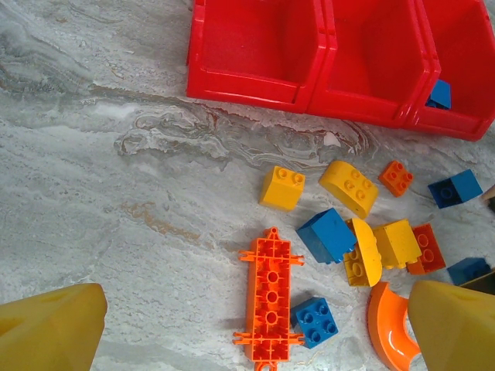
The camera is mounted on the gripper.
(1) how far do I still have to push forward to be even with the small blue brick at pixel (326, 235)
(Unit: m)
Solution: Estimated 0.159 m.
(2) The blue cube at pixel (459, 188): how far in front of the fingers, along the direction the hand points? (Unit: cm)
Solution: About 23.8 cm along the axis.
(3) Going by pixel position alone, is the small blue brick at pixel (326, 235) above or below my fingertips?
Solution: In the image, the small blue brick at pixel (326, 235) is above the fingertips.
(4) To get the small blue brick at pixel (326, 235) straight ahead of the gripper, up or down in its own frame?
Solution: It's down in the gripper's frame.
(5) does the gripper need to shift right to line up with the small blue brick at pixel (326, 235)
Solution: Yes.
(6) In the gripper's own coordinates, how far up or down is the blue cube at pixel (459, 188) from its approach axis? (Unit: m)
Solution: Go 0.077 m down.
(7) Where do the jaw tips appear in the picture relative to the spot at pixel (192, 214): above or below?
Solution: The jaw tips appear below the spot at pixel (192, 214) in the picture.
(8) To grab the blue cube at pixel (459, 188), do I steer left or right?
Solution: The blue cube at pixel (459, 188)? right.
